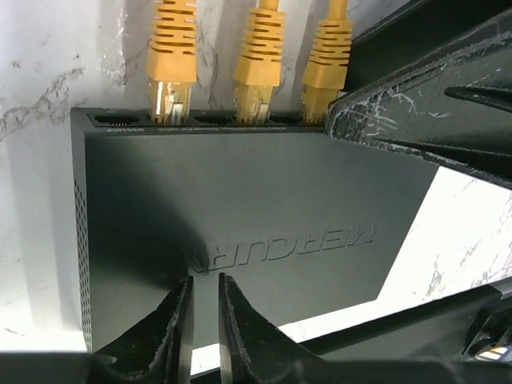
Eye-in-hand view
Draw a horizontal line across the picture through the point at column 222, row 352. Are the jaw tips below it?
nope

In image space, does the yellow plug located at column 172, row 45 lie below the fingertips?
nope

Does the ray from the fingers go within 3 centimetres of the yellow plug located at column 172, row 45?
nope

